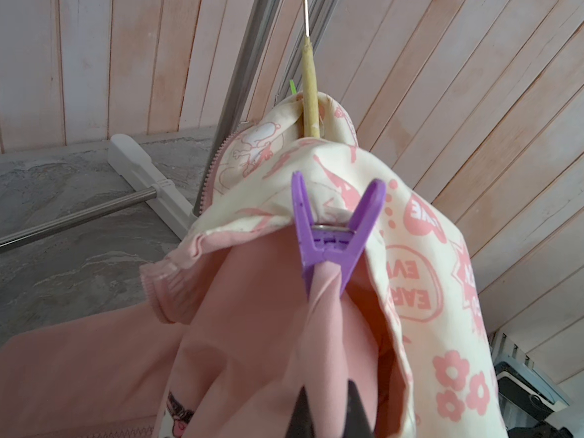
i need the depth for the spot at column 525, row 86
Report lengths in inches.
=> 21.5 inches
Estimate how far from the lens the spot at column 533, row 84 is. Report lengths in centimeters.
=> 53.9 centimeters
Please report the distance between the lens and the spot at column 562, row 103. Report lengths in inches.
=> 20.4 inches
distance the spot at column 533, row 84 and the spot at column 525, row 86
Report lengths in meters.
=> 0.012 meters
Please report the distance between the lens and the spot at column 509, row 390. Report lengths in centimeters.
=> 55.6 centimeters
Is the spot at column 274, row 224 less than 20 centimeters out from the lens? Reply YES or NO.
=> YES
